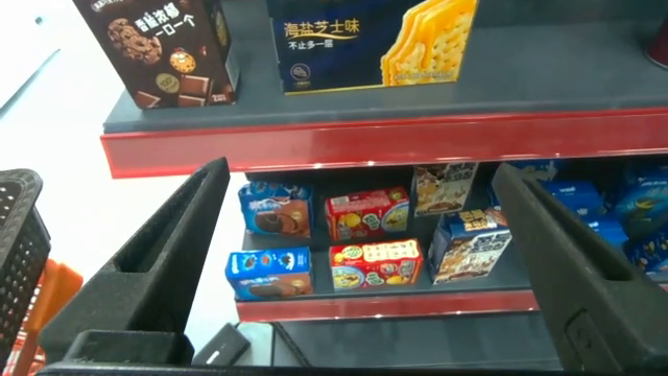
How far into the scene is the point at [249, 52], counting from the camera?
~34 cm.
Is the point at [563, 42] set back farther from the camera than the point at [136, 338]? (Y/N)
Y.
Out of the point at [523, 108] and the point at [180, 297], which is closer in?
The point at [180, 297].
Tell me how far into the scene the point at [352, 94] sits, measured from the camera.
~29 cm.
